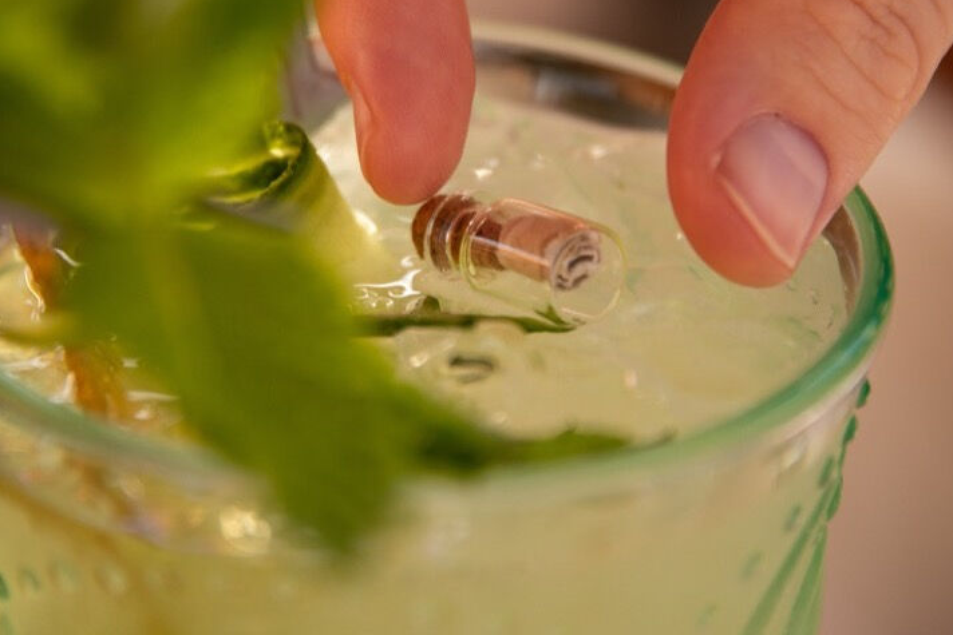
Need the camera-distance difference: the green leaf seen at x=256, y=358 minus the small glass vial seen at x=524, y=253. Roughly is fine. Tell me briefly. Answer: Something like -6 cm.
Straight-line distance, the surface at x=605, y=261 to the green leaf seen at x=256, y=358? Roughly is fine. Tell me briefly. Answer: Straight line: 7 cm.
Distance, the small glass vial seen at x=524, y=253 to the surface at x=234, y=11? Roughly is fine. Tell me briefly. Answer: That's roughly 7 cm.
